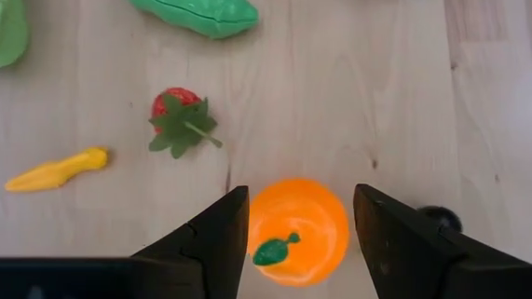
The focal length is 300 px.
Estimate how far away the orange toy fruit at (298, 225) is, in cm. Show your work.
Physical size ≈ 4.9 cm
Opposite edges: (296, 286), (301, 178)
Size in the image = √((301 - 296)² + (286 - 178)²) = 108 px
Depth = focal length × physical size / size in the image = 300 × 4.9 / 108 = 13.6 cm
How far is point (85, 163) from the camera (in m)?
0.18
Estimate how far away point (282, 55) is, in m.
0.19
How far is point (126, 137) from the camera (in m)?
0.19
